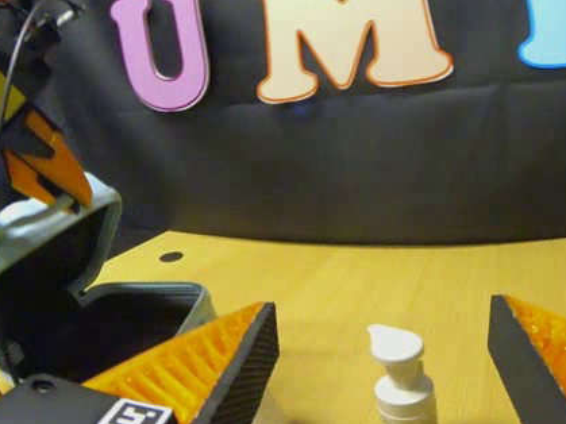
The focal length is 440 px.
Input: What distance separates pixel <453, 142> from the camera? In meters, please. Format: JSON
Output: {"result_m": 0.722}
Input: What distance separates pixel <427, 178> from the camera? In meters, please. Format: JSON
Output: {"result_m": 0.771}
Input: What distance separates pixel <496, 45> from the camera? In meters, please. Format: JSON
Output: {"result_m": 0.626}
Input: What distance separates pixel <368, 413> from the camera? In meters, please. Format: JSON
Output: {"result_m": 0.446}
